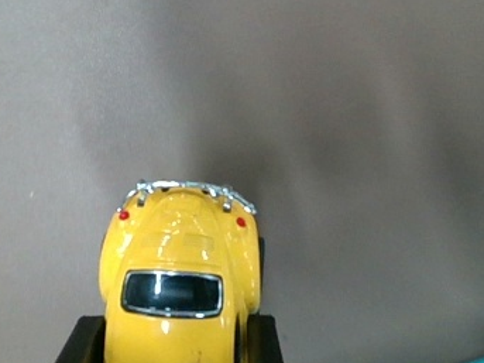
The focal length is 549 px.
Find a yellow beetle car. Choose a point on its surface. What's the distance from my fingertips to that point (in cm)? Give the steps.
Where the fingertips would meet: pixel (174, 345), depth ≈ 16.4 cm
Yellow beetle car: pixel (177, 339), depth ≈ 13.6 cm
Ahead = object depth − fingertip depth = 13.6 − 16.4 = -2.8 cm
Right of the fingertips ≈ 0.2 cm
Down from the fingertips ≈ -1.2 cm
Distance = √(ahead² + right² + down²) = √((-2.8)² + 0.2² + (-1.2)²) = 3.1 cm
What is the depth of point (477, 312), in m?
0.283
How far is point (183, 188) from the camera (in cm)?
15.9
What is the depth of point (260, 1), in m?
0.262
